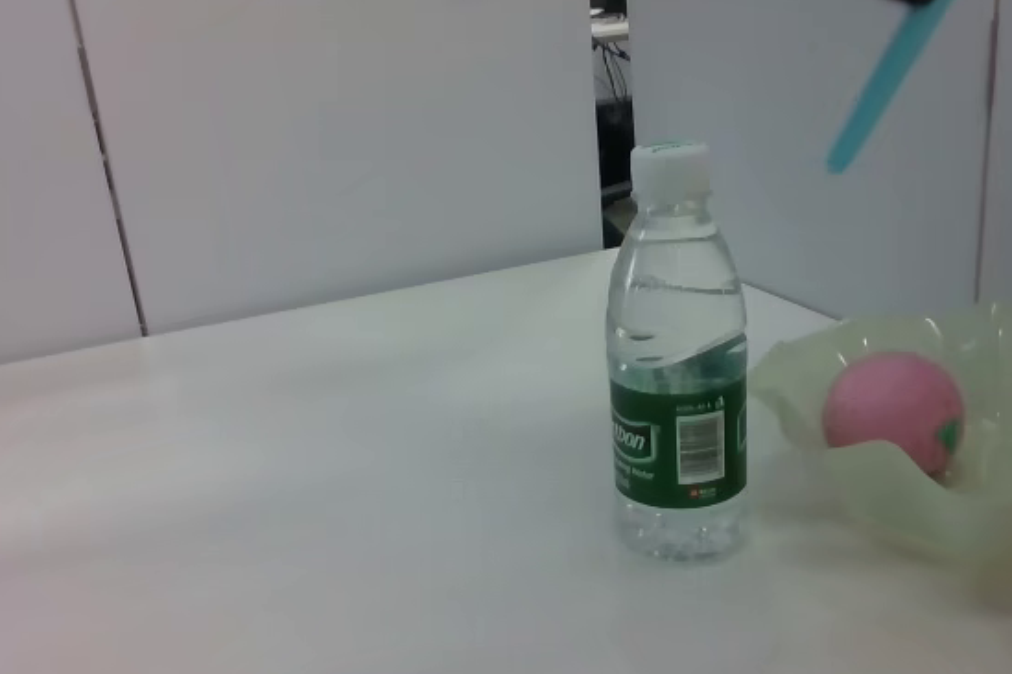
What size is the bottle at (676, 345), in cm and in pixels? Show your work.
Physical span ≈ 17.6 cm
Opposite edges: (676, 144), (676, 558)
Span in pixels = 558 − 144 = 414 px
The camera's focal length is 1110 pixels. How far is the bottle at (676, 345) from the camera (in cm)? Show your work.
Distance = focal length × physical span / span in pixels = 1110 × 17.6 / 414 = 47.2 cm
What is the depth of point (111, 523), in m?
0.556
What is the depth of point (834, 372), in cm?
57.9
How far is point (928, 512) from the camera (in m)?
0.446
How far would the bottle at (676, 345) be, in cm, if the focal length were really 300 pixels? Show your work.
Distance = focal length × physical span / span in pixels = 300 × 17.6 / 414 = 12.8 cm
